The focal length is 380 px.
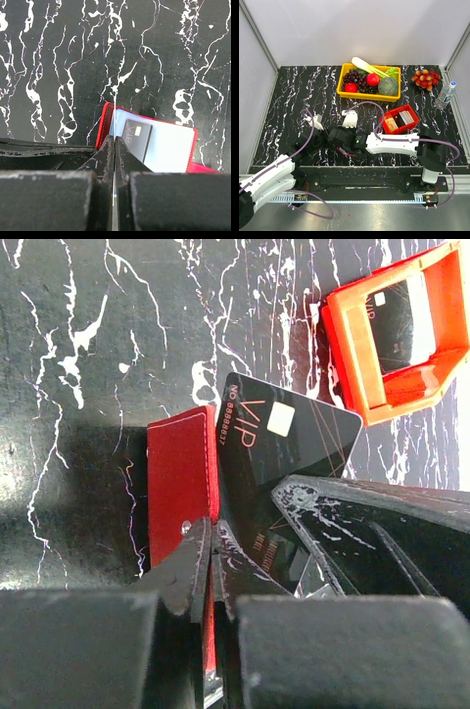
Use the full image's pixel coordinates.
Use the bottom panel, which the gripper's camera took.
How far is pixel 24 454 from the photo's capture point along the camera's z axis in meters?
0.17

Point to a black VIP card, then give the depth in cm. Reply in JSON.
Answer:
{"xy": [292, 439], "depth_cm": 13.9}

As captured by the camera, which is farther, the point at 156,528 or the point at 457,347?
the point at 457,347

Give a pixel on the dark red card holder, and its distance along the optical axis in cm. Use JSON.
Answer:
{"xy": [180, 484], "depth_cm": 16.6}

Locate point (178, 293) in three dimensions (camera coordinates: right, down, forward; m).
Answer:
(-0.036, -0.114, 0.240)

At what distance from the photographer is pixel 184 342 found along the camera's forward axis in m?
0.24

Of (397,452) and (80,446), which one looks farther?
(397,452)

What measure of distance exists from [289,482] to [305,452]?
0.040ft

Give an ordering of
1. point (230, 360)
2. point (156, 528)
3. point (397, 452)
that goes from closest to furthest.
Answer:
point (156, 528) → point (230, 360) → point (397, 452)

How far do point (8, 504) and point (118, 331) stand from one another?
0.360 ft

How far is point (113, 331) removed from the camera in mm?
208

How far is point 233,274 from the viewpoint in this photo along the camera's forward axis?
275mm

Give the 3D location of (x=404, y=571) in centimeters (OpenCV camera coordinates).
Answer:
(5.2, 3.0, 11.9)

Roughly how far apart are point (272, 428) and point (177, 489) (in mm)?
52

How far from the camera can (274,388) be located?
13.9 centimetres

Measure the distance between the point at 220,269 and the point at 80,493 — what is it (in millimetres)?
183

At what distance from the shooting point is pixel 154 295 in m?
0.23

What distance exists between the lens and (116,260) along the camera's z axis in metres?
0.21

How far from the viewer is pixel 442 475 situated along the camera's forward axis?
24.05 inches
